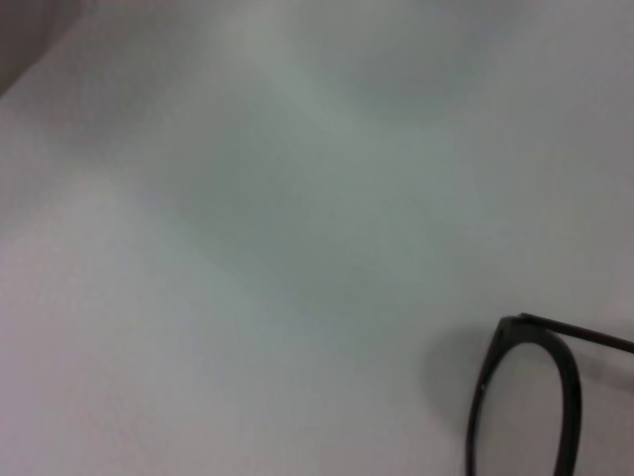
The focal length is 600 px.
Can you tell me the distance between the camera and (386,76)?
212 mm

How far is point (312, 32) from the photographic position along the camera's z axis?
0.212 metres

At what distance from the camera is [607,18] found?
0.220 meters

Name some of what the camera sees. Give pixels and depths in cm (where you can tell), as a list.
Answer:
- table (248, 248): 19.7 cm
- glasses (525, 397)

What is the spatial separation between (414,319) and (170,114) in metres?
0.106

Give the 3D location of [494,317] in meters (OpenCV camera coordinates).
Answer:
(0.059, 0.027, 0.207)

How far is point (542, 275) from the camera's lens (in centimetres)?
21.1

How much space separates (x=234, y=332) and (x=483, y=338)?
0.084 meters

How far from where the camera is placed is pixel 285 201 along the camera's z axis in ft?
0.661

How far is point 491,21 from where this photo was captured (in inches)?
8.60

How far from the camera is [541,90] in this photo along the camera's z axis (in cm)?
21.7

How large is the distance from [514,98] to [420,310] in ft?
0.275

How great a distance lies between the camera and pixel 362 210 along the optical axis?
0.669ft

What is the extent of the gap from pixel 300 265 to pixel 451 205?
5.7 cm

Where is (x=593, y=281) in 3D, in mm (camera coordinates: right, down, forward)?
(95, 14, 212)
